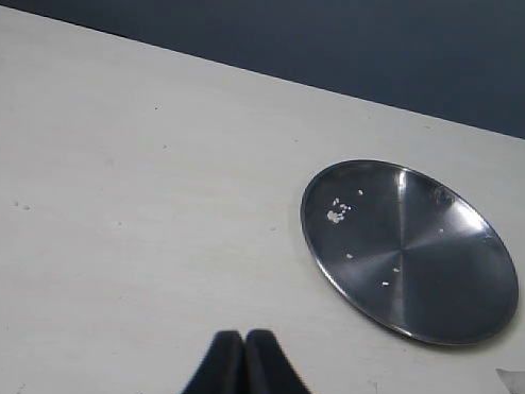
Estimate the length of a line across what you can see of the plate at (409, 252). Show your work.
Actual size ~ 19.7 cm
Edges: (309, 183), (510, 323)
Size in the image = sqrt((510 - 309)**2 + (323 - 183)**2) = 245 px
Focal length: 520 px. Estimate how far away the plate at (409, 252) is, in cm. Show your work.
Distance = focal length * actual size / size in the image = 520 * 19.7 / 245 = 41.8 cm
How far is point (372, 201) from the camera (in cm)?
48.3
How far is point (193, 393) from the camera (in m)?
0.088
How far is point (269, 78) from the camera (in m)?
0.584
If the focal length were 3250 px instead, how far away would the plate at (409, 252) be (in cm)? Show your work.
Distance = focal length * actual size / size in the image = 3250 * 19.7 / 245 = 261.3 cm
